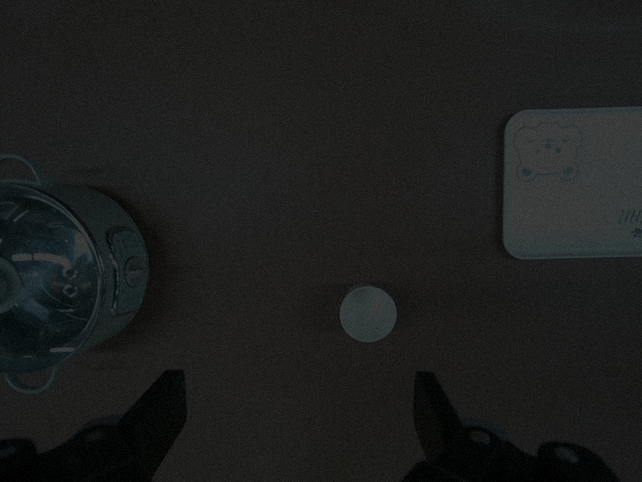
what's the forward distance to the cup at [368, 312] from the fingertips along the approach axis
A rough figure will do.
That'd be 392 millimeters.
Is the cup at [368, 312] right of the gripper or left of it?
Right, that's it.
